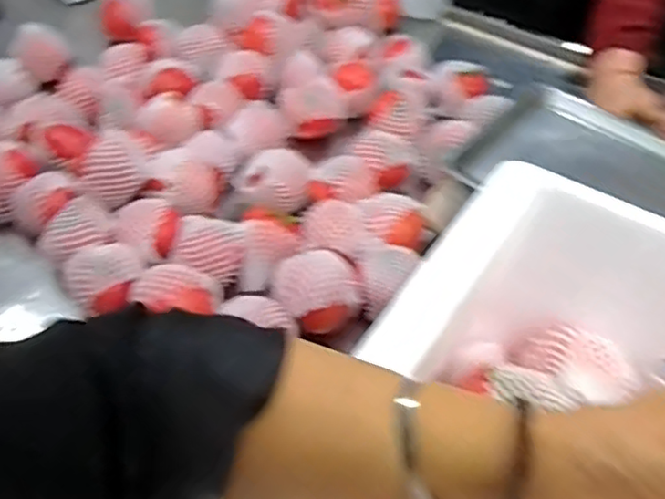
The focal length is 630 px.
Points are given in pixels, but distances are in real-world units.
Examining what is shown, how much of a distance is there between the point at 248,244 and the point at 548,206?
0.316 m

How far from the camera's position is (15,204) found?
721 mm

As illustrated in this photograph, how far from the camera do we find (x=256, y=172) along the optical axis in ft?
2.488

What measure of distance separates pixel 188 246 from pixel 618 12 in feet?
2.483

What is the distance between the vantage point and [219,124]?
86.7cm

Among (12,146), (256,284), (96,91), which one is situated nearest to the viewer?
(256,284)

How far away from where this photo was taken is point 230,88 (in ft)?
2.907

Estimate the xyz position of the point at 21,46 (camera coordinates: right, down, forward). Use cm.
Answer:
(-47.8, -31.3, 93.7)

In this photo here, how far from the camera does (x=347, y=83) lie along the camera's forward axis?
38.00 inches

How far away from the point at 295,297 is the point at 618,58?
0.657 m

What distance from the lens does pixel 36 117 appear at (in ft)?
2.720

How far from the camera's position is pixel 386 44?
102.4 centimetres

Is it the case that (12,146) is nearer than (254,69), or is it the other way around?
(12,146)

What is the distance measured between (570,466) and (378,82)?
2.610ft

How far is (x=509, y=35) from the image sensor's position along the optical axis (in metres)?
1.187

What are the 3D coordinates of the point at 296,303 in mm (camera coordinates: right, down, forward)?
(-36, 54, 632)

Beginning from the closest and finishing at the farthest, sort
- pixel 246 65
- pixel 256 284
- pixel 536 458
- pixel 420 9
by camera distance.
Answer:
1. pixel 536 458
2. pixel 256 284
3. pixel 246 65
4. pixel 420 9

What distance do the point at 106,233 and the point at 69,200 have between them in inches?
2.92

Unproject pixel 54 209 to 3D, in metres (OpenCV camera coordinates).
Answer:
(-0.326, -0.047, 0.716)

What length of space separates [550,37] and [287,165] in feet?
2.121

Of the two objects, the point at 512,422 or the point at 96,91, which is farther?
the point at 96,91

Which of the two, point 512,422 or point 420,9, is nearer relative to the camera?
point 512,422

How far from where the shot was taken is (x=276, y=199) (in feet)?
2.510
